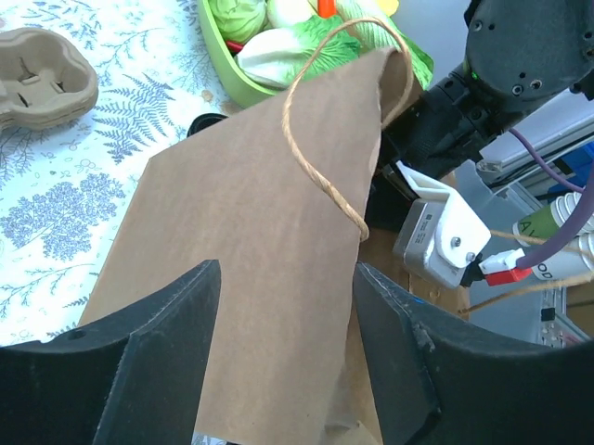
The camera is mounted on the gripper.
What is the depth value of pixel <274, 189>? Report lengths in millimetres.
approx. 205 mm

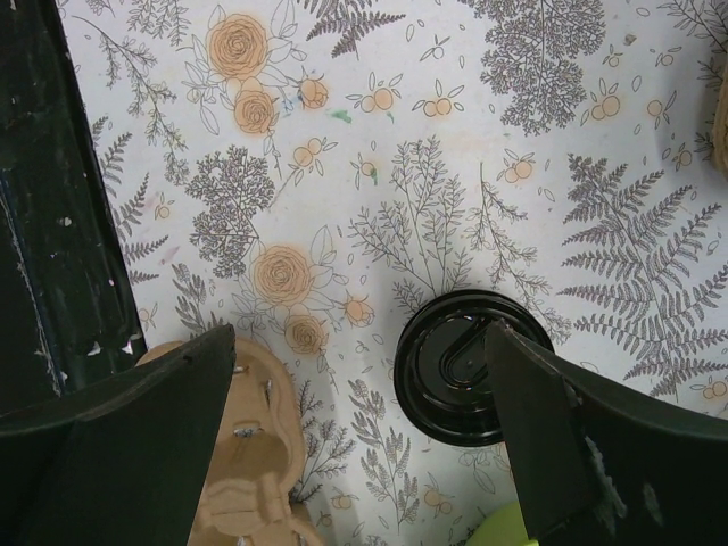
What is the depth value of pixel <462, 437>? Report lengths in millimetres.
approx. 257 mm

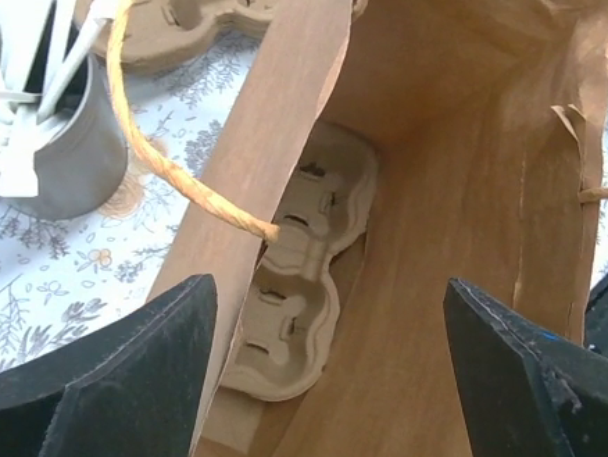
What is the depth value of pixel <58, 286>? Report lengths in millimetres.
approx. 427 mm

